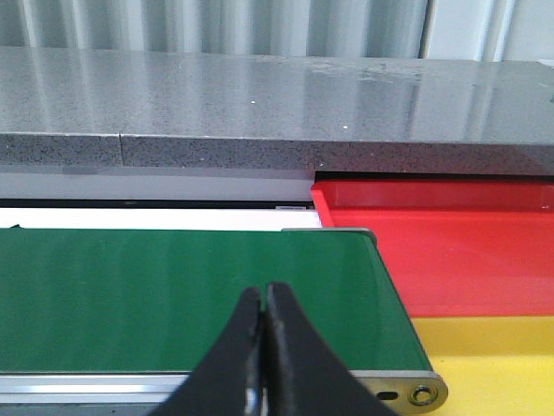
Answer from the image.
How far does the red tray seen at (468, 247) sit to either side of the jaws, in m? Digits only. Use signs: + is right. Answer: +0.211
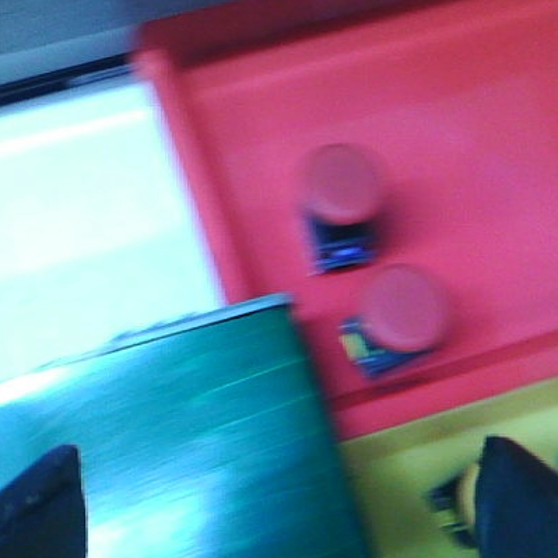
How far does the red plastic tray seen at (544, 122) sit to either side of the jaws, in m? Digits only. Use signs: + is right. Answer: +0.146
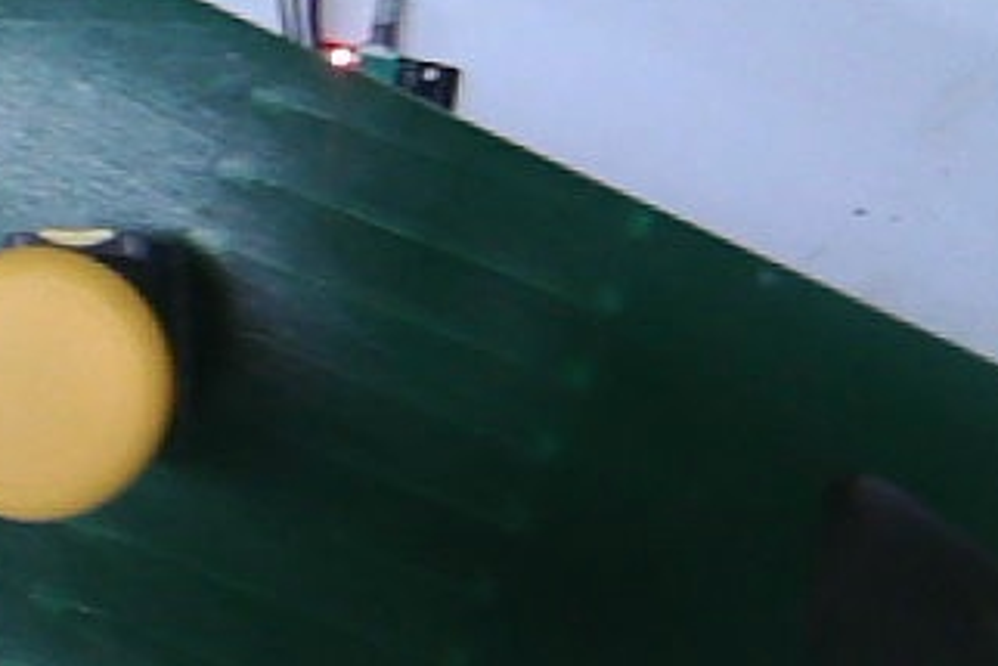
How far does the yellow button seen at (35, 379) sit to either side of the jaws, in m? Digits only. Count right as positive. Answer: -0.041
